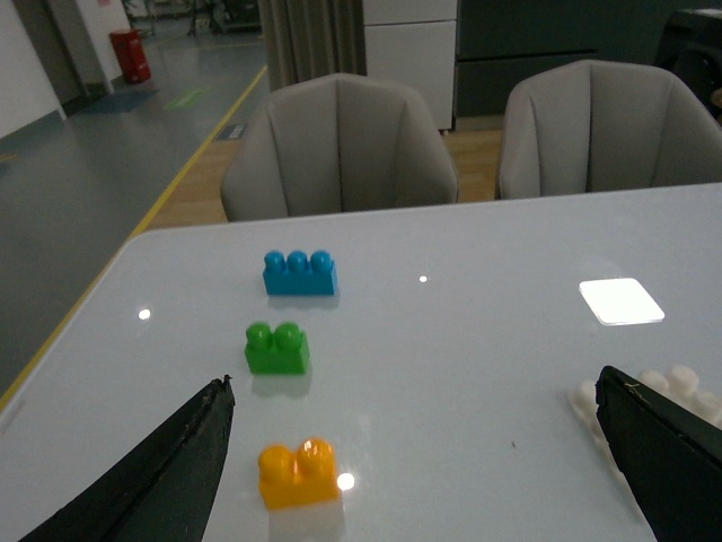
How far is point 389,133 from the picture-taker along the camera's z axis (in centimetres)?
94.7

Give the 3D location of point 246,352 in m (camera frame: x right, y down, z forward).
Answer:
(-0.122, 0.080, 0.480)

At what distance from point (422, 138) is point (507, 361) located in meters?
0.572

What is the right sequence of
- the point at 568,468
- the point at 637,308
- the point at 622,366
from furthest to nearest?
the point at 637,308 > the point at 622,366 > the point at 568,468

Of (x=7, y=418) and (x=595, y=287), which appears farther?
(x=595, y=287)

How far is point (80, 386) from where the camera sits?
1.687ft

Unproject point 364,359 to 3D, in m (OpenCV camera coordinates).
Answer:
(0.004, 0.094, 0.517)

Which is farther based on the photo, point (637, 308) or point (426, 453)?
point (637, 308)

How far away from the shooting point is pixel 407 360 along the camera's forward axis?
51.2 cm

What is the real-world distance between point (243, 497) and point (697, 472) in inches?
15.26

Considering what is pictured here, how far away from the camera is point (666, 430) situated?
0.079 metres

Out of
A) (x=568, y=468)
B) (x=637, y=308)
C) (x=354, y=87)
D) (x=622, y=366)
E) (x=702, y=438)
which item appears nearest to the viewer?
(x=702, y=438)

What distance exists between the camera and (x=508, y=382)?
0.476 meters

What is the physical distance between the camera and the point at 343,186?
999 millimetres

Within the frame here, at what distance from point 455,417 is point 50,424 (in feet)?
1.396

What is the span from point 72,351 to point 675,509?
642 millimetres

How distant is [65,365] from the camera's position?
0.543 m

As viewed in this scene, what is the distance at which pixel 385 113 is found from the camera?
933 millimetres

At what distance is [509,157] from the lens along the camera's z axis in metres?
0.935

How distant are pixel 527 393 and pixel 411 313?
0.174 meters

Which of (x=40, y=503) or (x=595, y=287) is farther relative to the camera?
(x=595, y=287)

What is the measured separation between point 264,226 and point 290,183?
0.222 metres

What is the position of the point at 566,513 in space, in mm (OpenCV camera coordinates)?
(167, 192, 363)
